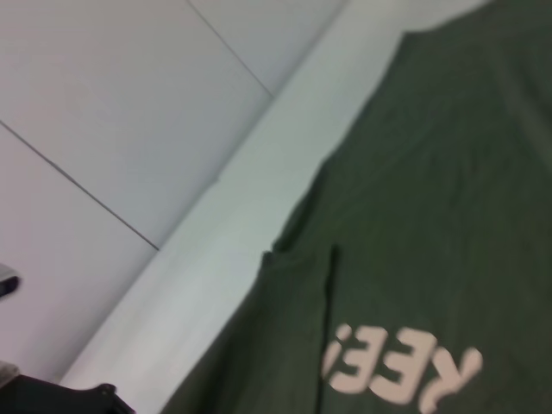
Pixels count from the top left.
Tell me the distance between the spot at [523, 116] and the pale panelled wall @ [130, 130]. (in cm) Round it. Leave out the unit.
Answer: 65
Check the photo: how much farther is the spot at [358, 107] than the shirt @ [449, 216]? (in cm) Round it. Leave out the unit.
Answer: 30
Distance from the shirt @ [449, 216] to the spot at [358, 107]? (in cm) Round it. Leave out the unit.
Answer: 34
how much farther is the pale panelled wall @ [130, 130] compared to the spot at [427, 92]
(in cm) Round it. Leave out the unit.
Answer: 30
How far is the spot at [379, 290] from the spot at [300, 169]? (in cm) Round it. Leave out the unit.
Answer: 33
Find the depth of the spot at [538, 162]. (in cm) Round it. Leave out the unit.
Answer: 40
